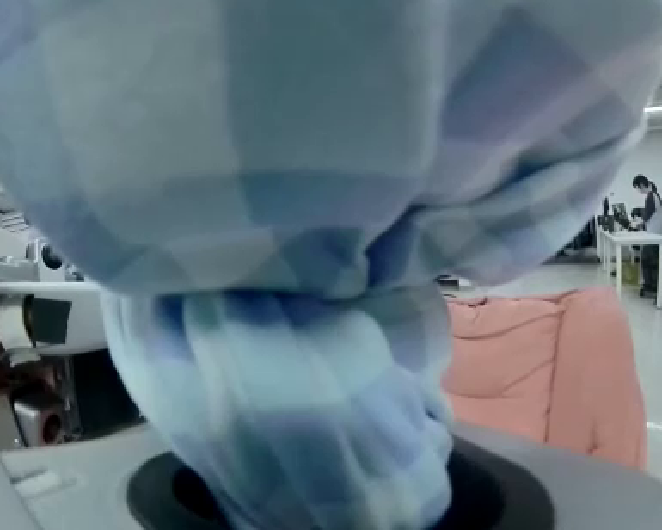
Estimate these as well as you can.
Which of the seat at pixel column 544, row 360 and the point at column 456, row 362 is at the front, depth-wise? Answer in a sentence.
The seat at pixel column 544, row 360 is in front.

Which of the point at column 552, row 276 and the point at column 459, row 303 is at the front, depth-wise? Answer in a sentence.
The point at column 459, row 303 is in front.

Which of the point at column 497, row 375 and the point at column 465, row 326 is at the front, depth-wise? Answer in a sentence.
The point at column 497, row 375 is in front.

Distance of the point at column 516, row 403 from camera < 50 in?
Yep

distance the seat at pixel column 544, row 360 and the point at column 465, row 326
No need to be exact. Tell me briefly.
Roughly 8 in in a straight line.

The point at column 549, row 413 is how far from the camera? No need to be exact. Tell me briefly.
Maybe 16 in.

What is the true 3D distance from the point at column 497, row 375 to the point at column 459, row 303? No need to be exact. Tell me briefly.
Roughly 8 in in a straight line.

